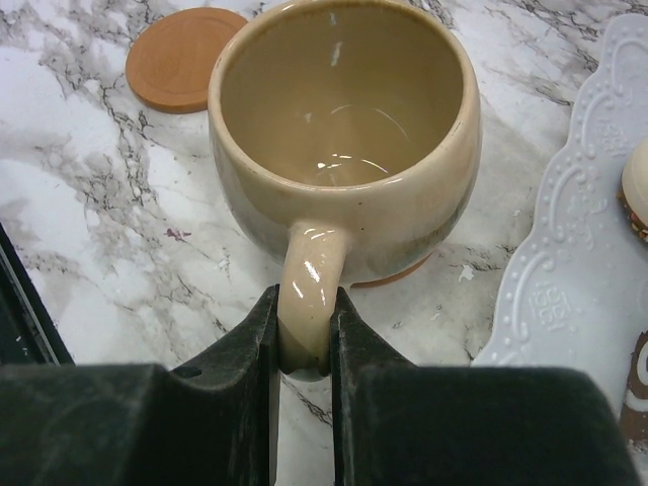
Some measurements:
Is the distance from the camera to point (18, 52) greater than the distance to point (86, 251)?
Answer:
yes
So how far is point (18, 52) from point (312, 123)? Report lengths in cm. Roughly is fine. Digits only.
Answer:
26
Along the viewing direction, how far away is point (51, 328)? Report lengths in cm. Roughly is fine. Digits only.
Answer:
20
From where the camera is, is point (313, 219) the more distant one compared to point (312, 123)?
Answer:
no
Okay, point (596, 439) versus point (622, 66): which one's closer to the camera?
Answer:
point (596, 439)
